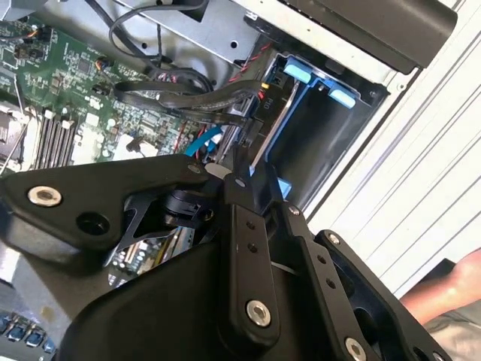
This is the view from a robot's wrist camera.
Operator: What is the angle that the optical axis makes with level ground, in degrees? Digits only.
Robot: 62
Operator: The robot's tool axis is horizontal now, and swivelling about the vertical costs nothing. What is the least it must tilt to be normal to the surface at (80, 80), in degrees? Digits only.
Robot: 87
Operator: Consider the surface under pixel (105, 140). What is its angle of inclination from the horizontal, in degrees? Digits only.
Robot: 1
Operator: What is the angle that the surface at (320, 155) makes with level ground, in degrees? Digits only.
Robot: 89
